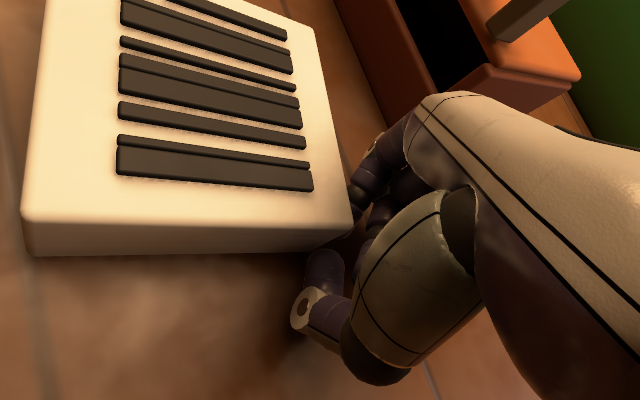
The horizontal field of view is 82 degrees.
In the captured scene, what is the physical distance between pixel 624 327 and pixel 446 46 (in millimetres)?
312

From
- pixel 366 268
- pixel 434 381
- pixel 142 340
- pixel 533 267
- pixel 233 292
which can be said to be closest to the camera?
pixel 533 267

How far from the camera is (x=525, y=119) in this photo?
0.089 meters

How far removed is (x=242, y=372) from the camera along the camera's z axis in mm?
130

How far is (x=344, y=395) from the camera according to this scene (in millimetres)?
148

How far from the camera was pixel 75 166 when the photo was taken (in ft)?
0.305

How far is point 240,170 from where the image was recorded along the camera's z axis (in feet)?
0.381

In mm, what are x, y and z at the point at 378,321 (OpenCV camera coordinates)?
(14, 30, 91)

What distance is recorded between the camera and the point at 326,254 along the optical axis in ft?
0.493

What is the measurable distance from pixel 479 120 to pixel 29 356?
0.135 meters

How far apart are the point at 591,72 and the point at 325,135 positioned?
0.493 meters

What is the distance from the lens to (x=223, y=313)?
5.28 inches

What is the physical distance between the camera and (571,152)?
66 millimetres

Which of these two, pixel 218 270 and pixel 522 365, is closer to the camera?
pixel 522 365

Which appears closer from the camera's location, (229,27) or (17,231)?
(17,231)

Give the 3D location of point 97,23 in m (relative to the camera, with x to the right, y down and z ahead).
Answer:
(-0.067, -0.053, 0.111)

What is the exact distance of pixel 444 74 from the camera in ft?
0.960

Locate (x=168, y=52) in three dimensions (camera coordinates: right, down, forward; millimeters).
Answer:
(-48, -47, 118)

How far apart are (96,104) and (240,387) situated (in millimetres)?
101

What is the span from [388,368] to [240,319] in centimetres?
6.1

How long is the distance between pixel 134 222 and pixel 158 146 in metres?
0.022

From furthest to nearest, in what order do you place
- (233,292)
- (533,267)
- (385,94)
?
(385,94) > (233,292) > (533,267)
